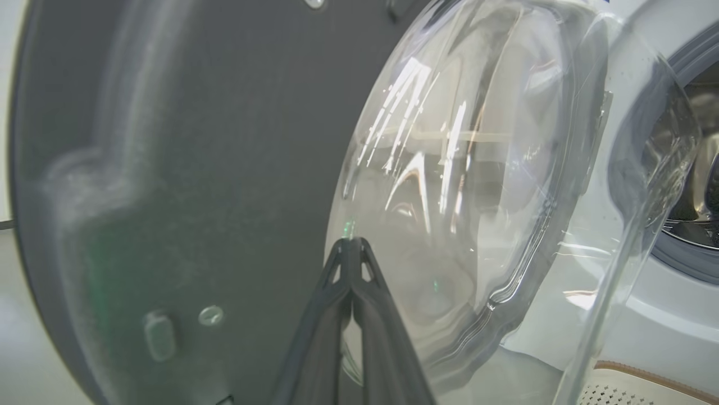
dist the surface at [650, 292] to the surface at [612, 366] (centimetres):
13
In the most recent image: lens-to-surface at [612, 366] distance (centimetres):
39
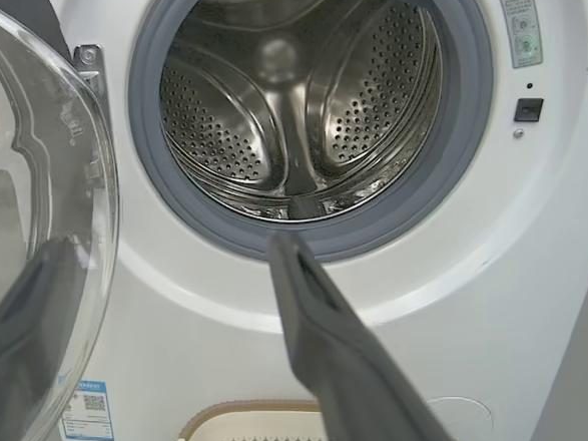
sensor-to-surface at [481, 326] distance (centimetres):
56
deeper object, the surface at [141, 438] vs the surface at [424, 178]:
surface at [141, 438]
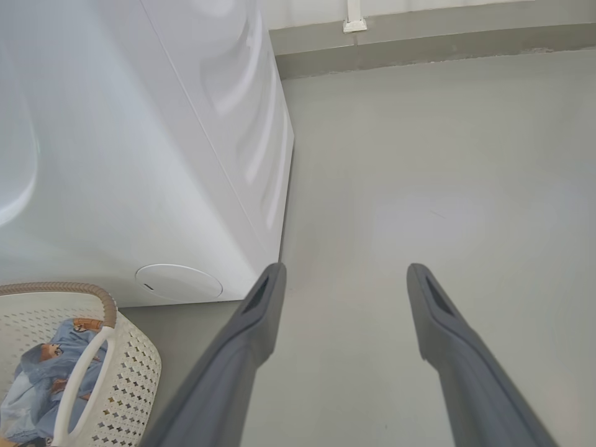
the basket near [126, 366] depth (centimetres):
35
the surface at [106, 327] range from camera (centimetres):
33
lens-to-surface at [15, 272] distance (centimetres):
41
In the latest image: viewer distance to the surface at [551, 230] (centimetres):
41
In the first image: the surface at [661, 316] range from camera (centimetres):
35
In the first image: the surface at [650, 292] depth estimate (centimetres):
36
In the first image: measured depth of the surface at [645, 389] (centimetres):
37
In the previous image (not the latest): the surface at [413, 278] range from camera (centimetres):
55
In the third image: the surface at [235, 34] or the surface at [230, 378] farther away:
surface at [235, 34]
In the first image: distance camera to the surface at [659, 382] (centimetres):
37
